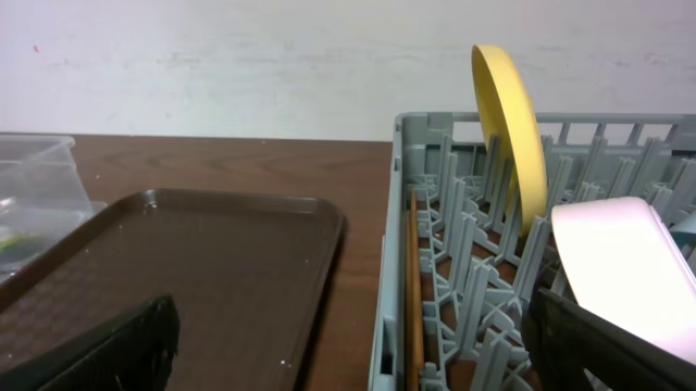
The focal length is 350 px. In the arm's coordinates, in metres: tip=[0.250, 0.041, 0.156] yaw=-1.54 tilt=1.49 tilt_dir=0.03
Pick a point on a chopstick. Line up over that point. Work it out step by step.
Chopstick: at (417, 300)
Spot straight below the gripper: below the picture
Gap right in the picture ≈ 0.048 m
Gap up in the picture ≈ 0.138 m
Picture right, in the arm's axes = (cos(yaw), sin(yaw)) = (cos(-1.54), sin(-1.54)) = (0.031, -1.000)
Picture up, in the arm's axes = (-sin(yaw), cos(yaw)) = (1.000, 0.031)
Move = gap right × picture right + gap up × picture up = 0.048 × (0.031, -1.000) + 0.138 × (1.000, 0.031) = (0.139, -0.044) m
Target = tip + move = (0.250, 0.041) + (0.139, -0.044) = (0.389, -0.003) m
Length of the move = √(0.139² + (-0.044)²) = 0.146 m
Lined up already (within 0.02 m)? 0.146 ≥ 0.02, so no
